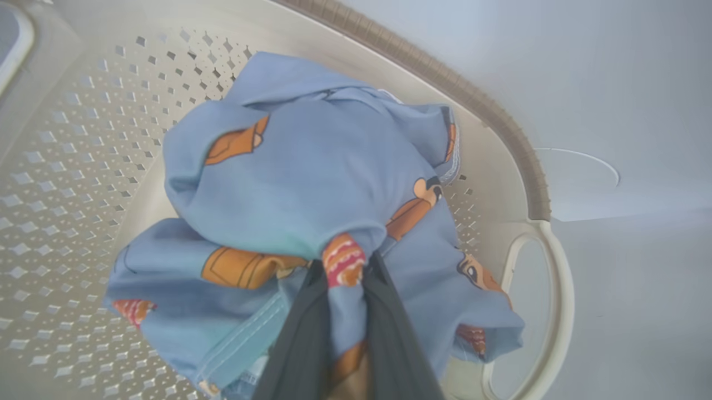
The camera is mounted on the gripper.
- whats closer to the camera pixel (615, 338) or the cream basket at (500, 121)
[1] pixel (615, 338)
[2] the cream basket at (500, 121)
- 2
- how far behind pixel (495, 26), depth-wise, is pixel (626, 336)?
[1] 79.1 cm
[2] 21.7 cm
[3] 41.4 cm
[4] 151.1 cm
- 2
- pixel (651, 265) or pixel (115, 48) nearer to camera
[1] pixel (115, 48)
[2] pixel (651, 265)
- 1
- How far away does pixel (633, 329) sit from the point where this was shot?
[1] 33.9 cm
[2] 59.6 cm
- 1
